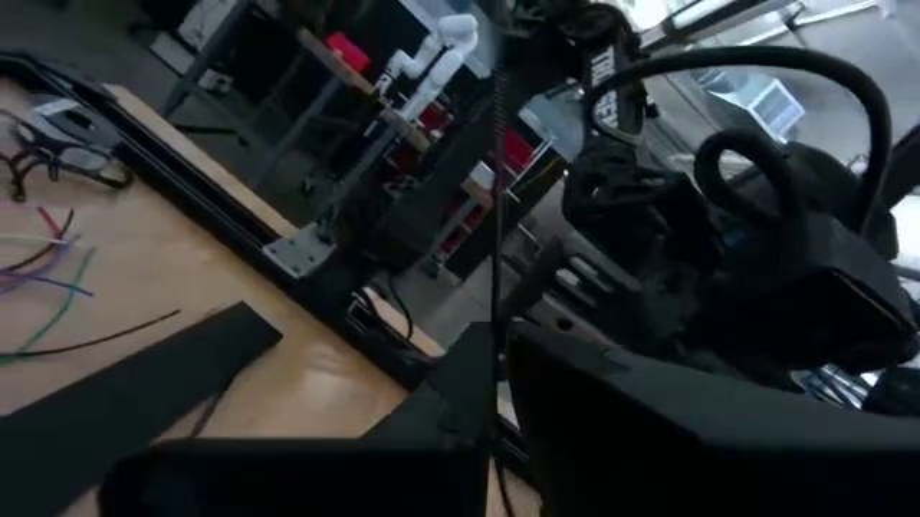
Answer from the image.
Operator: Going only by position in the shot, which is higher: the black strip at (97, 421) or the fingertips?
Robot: The fingertips.
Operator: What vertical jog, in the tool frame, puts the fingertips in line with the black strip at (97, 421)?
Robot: Down 104 millimetres.
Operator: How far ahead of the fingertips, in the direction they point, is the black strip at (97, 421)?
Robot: 99 millimetres.
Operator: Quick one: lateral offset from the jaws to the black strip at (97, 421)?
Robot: Left 201 millimetres.
